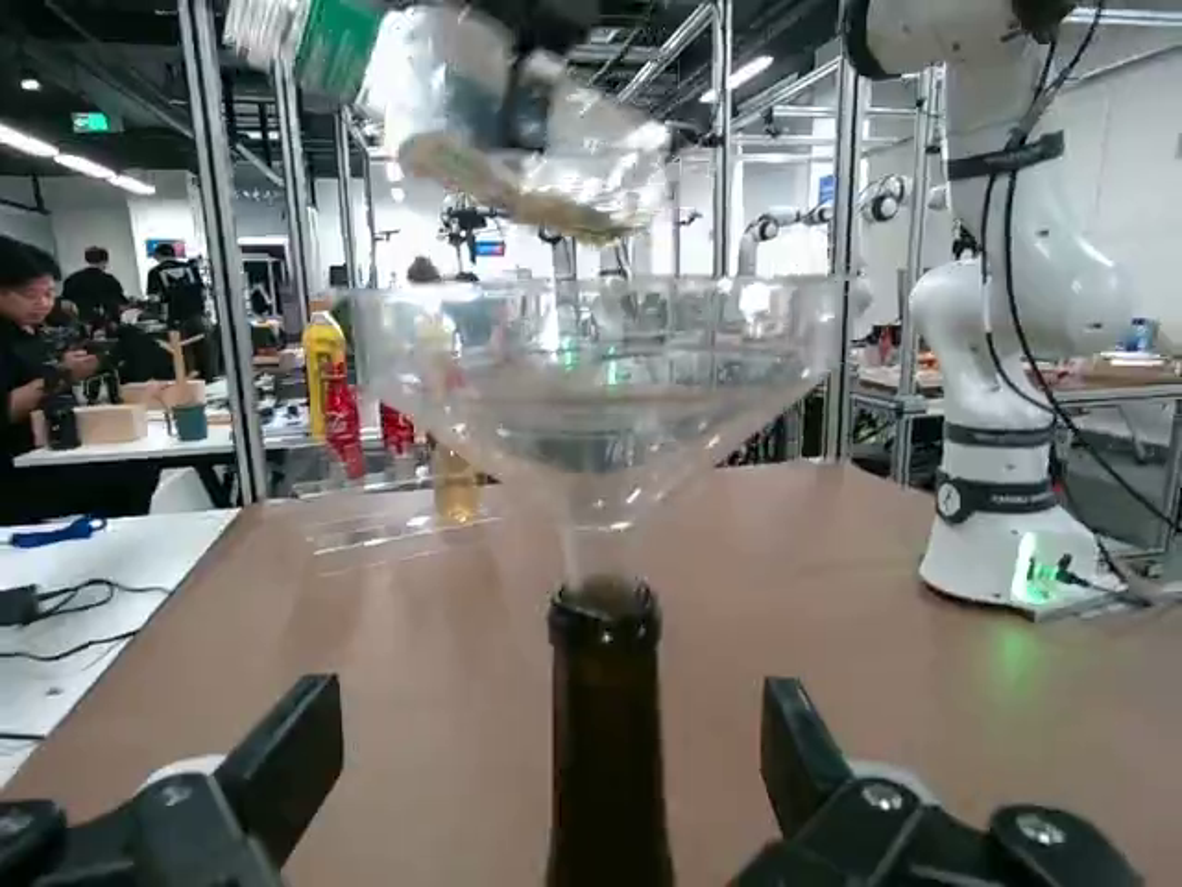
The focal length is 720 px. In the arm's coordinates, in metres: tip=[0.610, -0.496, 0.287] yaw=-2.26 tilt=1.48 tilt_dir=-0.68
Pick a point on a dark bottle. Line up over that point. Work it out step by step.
Dark bottle: at (610, 839)
Spot straight below the gripper: (556, 686)
Gap right in the picture ≈ 0.010 m
Gap up in the picture ≈ 0.018 m (as if seen from straight overhead; perspective puts the point's pixel below the landing spot)
Picture right, in the arm's axes = (cos(yaw), sin(yaw)) = (cos(-2.26), sin(-2.26)) = (-0.636, -0.772)
Picture up, in the arm's axes = (-sin(yaw), cos(yaw)) = (0.772, -0.636)
Move = gap right × picture right + gap up × picture up = 0.010 × (-0.636, -0.772) + 0.018 × (0.772, -0.636) = (0.008, -0.019) m
Target = tip + move = (0.610, -0.496) + (0.008, -0.019) = (0.618, -0.515) m
Distance to move = √(0.008² + (-0.019)²) = 0.021 m
Lined up already (within 0.02 m)? 0.021 ≥ 0.02, so no
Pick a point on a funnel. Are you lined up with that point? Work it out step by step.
Funnel: at (593, 392)
Spot straight below the gripper: (556, 686)
Gap right in the picture ≈ 0.011 m
Gap up in the picture ≈ 0.000 m
Picture right, in the arm's axes = (cos(yaw), sin(yaw)) = (cos(-2.26), sin(-2.26)) = (-0.636, -0.772)
Picture up, in the arm's axes = (-sin(yaw), cos(yaw)) = (0.772, -0.636)
Move = gap right × picture right + gap up × picture up = 0.011 × (-0.636, -0.772) + 0.000 × (0.772, -0.636) = (-0.007, -0.008) m
Target = tip + move = (0.610, -0.496) + (-0.007, -0.008) = (0.603, -0.504) m
Distance to move = √((-0.007)² + (-0.008)²) = 0.011 m
Lined up (within 0.02 m)? 0.011 < 0.02, so yes
